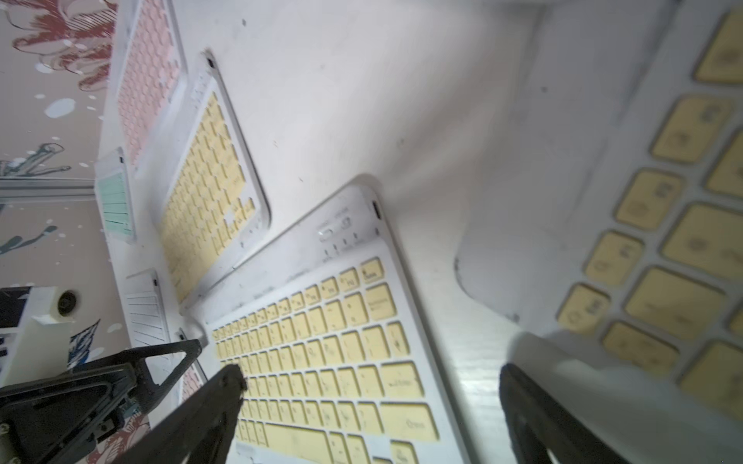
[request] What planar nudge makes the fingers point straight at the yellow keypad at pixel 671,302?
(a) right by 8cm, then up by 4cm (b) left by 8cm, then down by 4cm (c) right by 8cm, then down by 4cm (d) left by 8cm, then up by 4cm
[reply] a
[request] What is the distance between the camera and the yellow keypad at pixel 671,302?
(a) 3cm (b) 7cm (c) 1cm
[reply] b
